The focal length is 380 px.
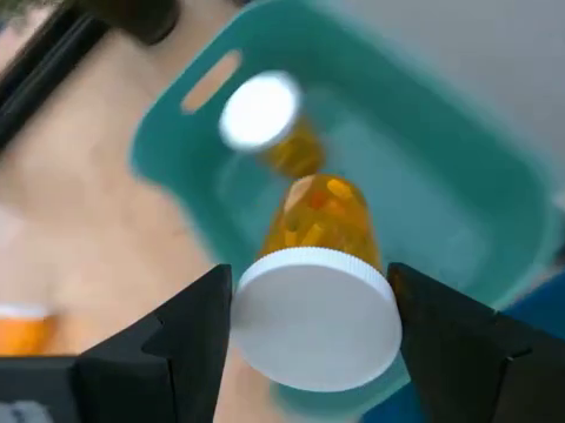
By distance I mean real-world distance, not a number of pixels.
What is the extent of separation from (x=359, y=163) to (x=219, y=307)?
0.187 metres

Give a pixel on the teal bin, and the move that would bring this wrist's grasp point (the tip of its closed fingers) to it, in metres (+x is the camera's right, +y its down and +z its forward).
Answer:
(446, 200), offset (0.088, -0.026, 0.114)

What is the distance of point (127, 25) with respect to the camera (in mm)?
343

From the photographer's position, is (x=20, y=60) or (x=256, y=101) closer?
(x=256, y=101)

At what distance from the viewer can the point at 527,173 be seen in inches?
5.81

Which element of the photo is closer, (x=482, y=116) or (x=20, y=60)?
(x=482, y=116)

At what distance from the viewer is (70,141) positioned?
0.389 m

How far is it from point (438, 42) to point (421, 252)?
14.3cm

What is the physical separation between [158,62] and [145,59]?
0.068 ft

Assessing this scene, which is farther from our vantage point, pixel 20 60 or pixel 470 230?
pixel 20 60

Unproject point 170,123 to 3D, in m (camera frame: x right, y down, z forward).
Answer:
(-0.074, -0.057, 0.247)

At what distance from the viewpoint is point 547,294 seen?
0.161 m

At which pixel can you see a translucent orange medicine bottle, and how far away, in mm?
(319, 227), 119 mm

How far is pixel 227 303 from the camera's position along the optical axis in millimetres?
93

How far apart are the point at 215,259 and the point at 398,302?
14.0 cm

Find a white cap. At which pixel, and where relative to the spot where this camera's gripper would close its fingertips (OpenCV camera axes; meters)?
[313, 320], offset (0.001, 0.008, -0.014)

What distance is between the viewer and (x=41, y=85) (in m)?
0.414

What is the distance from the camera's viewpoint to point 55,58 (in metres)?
0.408

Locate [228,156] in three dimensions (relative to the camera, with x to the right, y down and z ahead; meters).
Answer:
(-0.041, -0.042, 0.289)

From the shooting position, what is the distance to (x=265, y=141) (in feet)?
0.685
